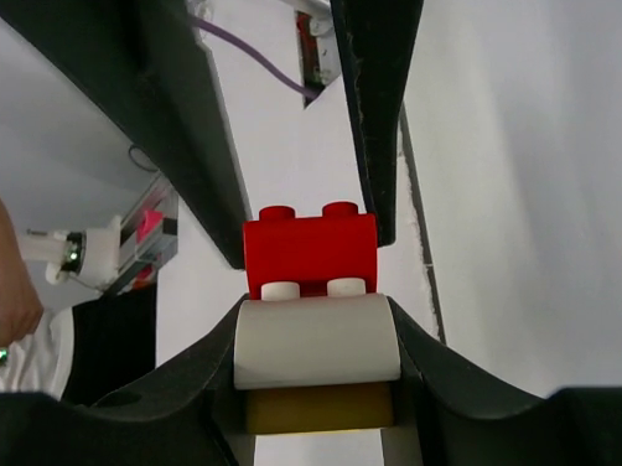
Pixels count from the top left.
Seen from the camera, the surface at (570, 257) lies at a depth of 28.3 cm.
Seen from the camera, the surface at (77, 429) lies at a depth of 4.1 cm.
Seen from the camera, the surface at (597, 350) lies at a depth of 26.3 cm.
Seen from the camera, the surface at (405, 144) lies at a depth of 41.3 cm.
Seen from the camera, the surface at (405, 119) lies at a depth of 41.8 cm.
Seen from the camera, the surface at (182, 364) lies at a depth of 9.3 cm.
